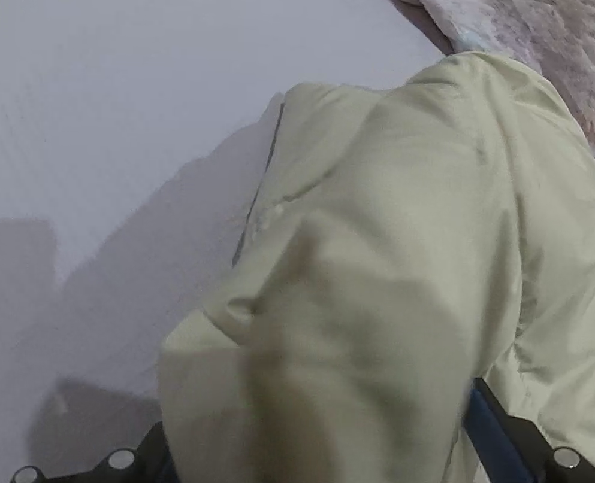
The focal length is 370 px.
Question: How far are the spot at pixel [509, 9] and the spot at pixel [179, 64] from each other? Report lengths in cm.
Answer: 28.1

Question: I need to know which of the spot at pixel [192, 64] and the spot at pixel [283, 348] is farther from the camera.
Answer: spot at pixel [192, 64]

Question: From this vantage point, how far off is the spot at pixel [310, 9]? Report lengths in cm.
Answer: 21.8

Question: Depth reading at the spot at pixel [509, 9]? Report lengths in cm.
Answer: 24.1

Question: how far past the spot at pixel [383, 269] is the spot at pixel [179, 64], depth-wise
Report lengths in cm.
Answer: 7.7

